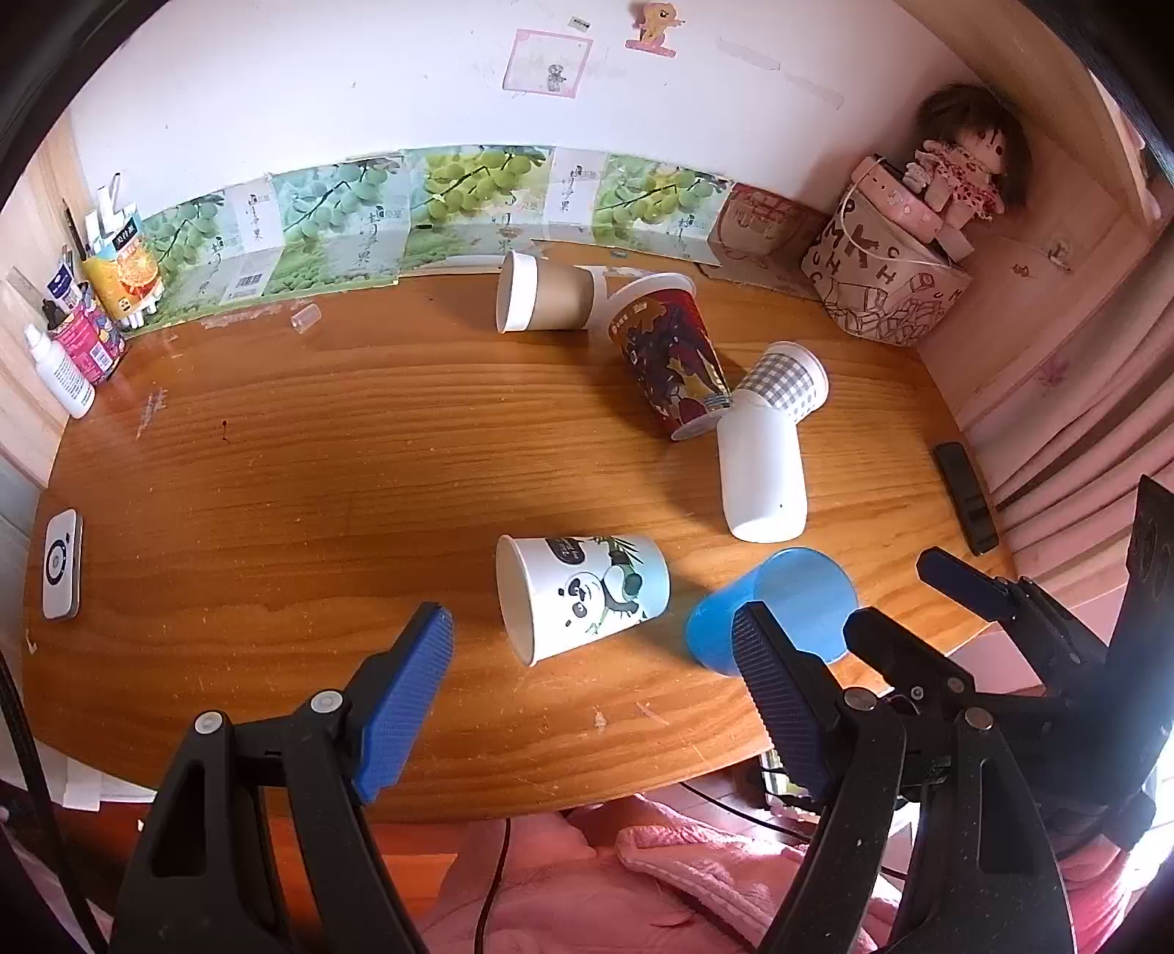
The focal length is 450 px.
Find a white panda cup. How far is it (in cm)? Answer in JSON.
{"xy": [564, 591], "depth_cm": 21.8}
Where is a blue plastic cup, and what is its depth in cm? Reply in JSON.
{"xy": [805, 588], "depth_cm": 21.1}
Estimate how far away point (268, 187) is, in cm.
30.5
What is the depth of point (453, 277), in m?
0.391
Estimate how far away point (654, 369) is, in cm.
31.9
